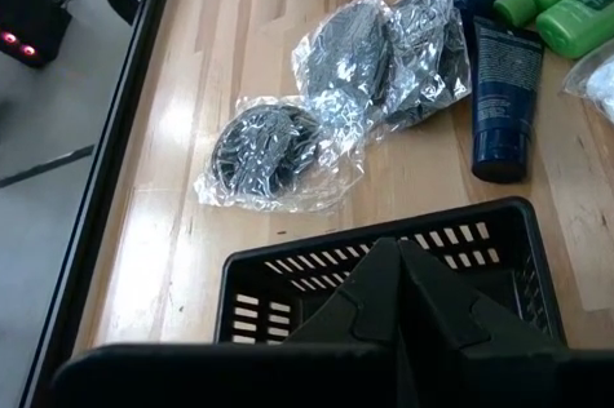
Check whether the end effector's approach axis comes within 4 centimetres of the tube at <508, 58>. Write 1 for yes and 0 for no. 0
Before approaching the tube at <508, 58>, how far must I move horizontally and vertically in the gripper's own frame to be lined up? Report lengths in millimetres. Right by 72 millimetres; up by 47 millimetres.
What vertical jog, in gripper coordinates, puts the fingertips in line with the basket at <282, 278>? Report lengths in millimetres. Down by 69 millimetres.
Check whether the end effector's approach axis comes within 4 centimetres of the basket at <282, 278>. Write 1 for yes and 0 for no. 0
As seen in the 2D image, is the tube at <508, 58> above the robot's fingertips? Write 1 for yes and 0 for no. 1.
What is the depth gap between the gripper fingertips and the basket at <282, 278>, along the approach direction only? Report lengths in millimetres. ~107 millimetres.
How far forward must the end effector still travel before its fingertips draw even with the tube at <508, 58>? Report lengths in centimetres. ~14.7 centimetres.
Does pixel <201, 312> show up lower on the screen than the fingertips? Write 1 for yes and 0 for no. 1.
